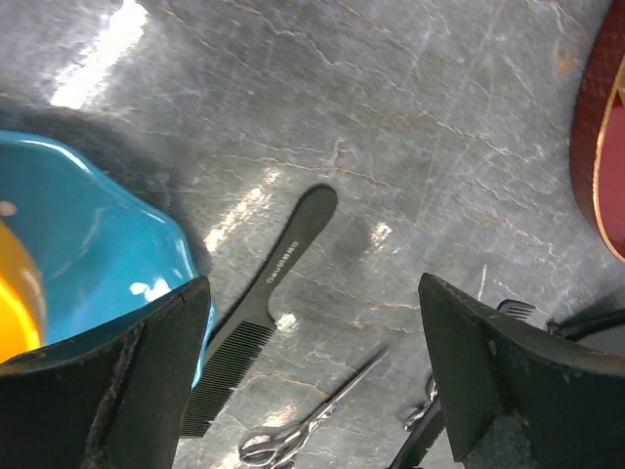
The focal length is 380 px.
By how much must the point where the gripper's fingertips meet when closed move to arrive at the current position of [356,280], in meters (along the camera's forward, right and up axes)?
(0.096, 0.026, -0.010)

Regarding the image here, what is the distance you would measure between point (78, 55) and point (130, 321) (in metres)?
0.11

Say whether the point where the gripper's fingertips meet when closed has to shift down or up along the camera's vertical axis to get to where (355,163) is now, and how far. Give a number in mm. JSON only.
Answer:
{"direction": "up", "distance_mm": 57}

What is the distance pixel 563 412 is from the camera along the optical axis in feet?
0.20

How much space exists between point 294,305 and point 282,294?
0.01 metres

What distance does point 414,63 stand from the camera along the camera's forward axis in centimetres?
18.7

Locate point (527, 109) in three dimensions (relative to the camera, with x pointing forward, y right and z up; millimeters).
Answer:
(219, 121, 73)

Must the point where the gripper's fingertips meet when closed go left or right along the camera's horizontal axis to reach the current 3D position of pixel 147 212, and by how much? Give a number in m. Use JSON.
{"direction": "left", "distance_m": 0.070}

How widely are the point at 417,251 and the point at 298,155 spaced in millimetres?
105

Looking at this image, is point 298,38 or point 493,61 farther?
point 493,61

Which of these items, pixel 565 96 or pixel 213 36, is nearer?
pixel 213 36

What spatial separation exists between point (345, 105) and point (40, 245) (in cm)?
15.4

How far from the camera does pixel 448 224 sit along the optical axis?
0.24 meters

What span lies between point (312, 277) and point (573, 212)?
196 millimetres

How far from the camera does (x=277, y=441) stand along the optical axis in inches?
11.93

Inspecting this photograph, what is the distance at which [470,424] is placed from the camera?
0.10 m

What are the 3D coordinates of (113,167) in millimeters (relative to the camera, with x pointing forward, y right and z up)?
(170, -92, 31)

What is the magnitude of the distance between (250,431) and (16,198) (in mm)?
222

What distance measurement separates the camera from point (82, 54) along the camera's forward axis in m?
0.15

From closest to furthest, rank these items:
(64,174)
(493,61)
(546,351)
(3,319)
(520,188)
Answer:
(546,351) → (3,319) → (64,174) → (493,61) → (520,188)

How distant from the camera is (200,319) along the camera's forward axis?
0.450 feet

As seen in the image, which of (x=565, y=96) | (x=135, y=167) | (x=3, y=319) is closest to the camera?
(x=3, y=319)

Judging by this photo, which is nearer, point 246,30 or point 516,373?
point 516,373

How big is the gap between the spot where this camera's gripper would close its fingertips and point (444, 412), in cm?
6.3

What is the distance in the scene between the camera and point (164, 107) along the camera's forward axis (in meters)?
0.17

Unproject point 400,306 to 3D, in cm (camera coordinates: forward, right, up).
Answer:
(26.8, 5.8, -4.9)

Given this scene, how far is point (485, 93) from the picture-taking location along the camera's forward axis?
20.6cm
